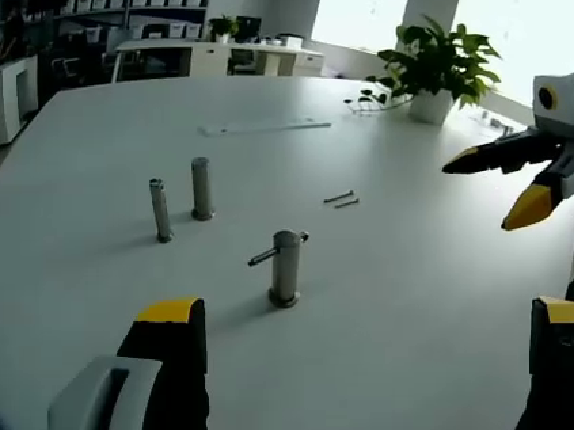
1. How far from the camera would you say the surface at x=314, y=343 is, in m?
0.203 m
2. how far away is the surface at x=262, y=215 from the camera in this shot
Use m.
0.330 m
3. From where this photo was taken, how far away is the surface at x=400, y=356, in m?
0.193 m
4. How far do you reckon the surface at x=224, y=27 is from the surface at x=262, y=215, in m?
3.190 m
